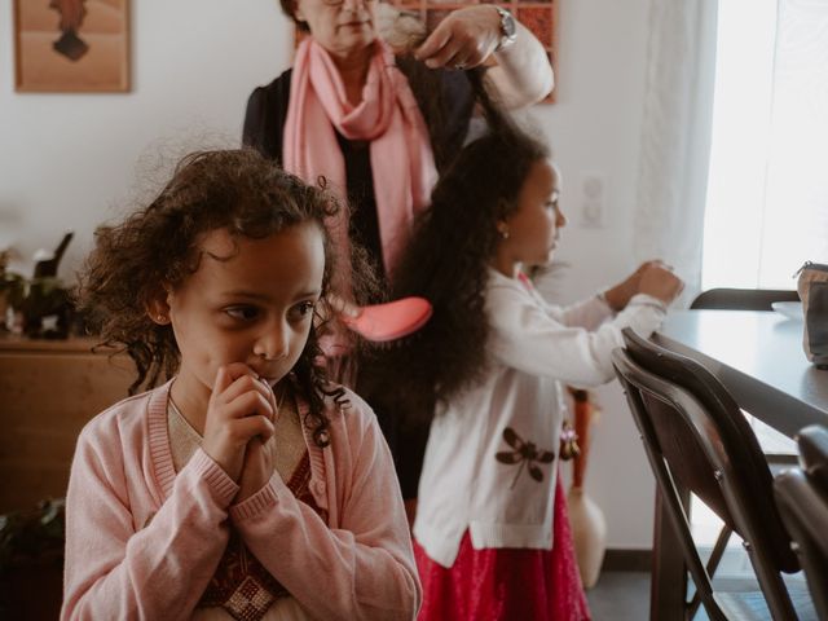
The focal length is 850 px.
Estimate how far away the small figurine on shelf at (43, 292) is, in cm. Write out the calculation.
Edge pixels: (65, 234), (66, 337)
Actual span ≈ 28.8 cm
Span in pixels = √((66 − 65)² + (337 − 234)²) = 103 px
Depth = focal length × actual span / span in pixels = 850 × 28.8 / 103 = 237.7 cm
